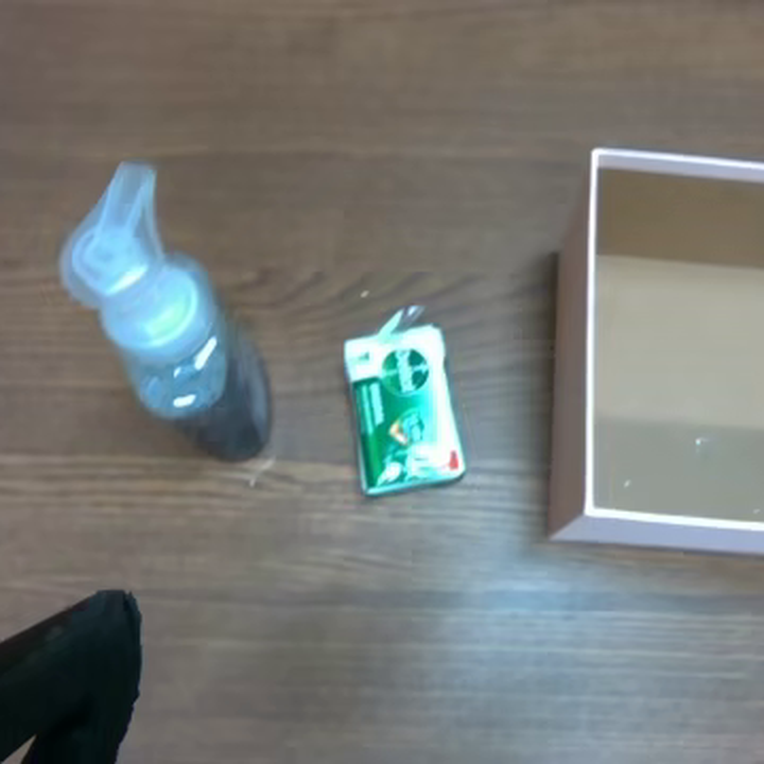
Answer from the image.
[request] Measuring each object's horizontal distance from the right edge of the image, which is farther, the bottle at x=189, y=353 or the green-and-white Dettol pack at x=410, y=457?
[reply] the bottle
[request] To make the bottle at x=189, y=353's bounding box enclose the green-and-white Dettol pack at x=410, y=457 as well, do you extend it on the left or right side?
[reply] right
